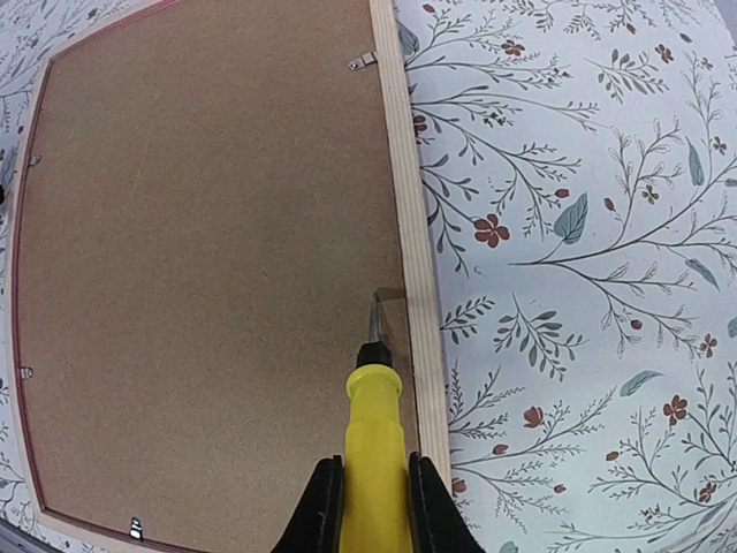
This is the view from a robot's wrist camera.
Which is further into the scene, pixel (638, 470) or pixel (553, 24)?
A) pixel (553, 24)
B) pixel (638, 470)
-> A) pixel (553, 24)
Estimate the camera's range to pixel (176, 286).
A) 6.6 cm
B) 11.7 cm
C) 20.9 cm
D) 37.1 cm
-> C) 20.9 cm
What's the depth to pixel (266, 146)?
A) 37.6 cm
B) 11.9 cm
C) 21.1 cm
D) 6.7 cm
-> C) 21.1 cm
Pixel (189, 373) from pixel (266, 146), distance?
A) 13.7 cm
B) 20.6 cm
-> A) 13.7 cm
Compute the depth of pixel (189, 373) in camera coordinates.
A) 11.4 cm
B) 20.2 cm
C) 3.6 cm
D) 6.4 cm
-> B) 20.2 cm
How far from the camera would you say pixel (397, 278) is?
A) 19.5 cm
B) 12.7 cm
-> A) 19.5 cm
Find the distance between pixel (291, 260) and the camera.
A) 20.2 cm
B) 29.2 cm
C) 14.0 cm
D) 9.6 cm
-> A) 20.2 cm
